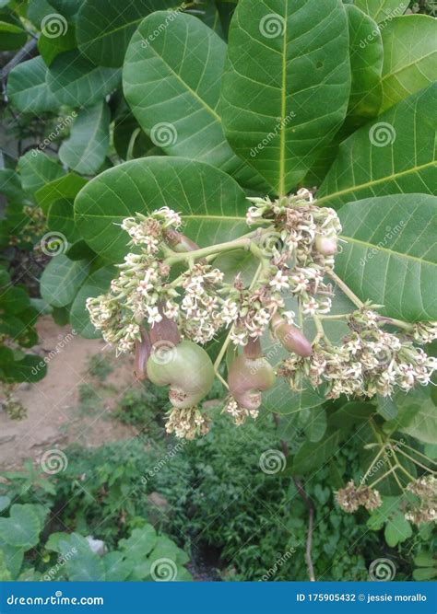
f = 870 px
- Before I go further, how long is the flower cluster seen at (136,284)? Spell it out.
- Seven centimetres.
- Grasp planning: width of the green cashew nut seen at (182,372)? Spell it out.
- Three centimetres.
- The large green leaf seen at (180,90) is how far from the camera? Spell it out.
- Forty-five centimetres.
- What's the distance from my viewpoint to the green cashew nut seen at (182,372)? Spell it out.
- Thirty-nine centimetres.
